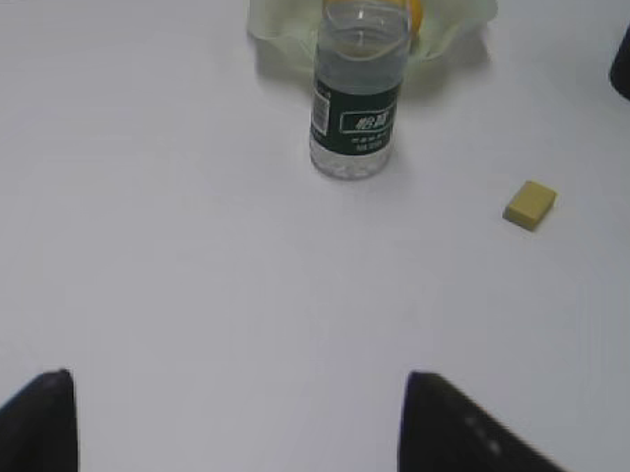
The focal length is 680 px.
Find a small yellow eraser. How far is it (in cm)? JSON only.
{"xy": [533, 200], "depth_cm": 45.6}
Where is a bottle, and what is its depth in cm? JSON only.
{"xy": [364, 40], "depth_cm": 41.7}
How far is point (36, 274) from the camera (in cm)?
45.0
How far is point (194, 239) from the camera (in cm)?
46.4
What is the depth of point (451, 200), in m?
0.476
